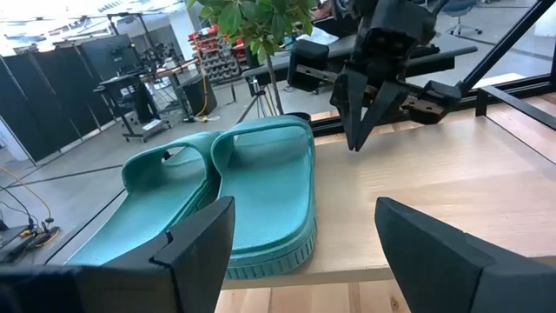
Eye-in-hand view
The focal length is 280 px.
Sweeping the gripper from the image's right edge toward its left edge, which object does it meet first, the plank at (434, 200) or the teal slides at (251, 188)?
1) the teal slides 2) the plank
2
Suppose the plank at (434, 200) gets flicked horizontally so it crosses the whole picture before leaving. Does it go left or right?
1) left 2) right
1
